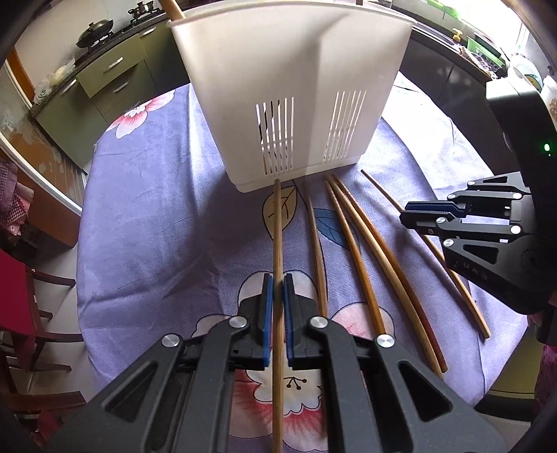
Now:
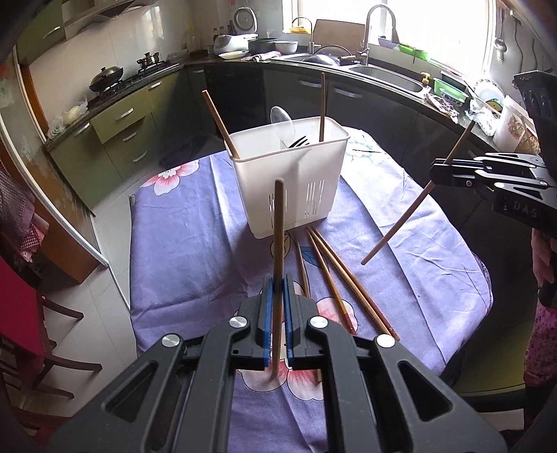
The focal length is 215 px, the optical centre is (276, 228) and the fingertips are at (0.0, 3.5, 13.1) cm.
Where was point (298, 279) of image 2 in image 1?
[308, 267]
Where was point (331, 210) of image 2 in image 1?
[365, 152]
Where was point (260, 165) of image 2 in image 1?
[230, 31]
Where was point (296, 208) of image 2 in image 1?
[309, 140]
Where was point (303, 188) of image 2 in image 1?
[326, 100]
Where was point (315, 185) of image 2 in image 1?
[349, 98]
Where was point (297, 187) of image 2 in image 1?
[314, 97]
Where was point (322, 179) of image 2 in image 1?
[364, 88]
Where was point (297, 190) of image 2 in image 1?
[315, 103]
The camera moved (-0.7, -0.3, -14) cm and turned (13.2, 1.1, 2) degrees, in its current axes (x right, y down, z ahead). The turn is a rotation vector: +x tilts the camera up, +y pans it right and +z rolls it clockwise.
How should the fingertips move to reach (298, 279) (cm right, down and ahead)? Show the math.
In image 1: (308, 267)
Lens distortion: small
Corrected for the turn = (308, 267) rotated by (-13.2, -1.1, -2) degrees = (308, 320)
Disparity in y = 320 - 279 = 41 px
Pixels from centre = 320 - 228 = 92 px
Depth = (focal length * move down - pixels from centre * move ahead) / disparity = (215 * (-0.3) - 92 * (-14)) / 41 = (-64.5 - (-1288)) / 41 = 1223.5 / 41 = 29.8 cm
Right of the camera ~ 3.1 cm
Down from the camera ~ 7.3 cm
Offset = (right, down, depth) - fingertips = (3.1, 7.3, 29.8) - (0.0, 3.5, 13.1) = (3.1, 3.8, 16.7) cm
Between the fingers? no
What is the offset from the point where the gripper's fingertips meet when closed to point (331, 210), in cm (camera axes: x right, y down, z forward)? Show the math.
In image 1: (365, 152)
Lens distortion: too large to triangulate
Estimated depth ~ 36.9 cm
Right of the camera ~ 9.7 cm
Down from the camera ~ -3.2 cm
Offset = (right, down, depth) - fingertips = (9.7, -3.2, 36.9) - (0.0, 3.5, 13.1) = (9.7, -6.7, 23.8) cm
Between the fingers? no
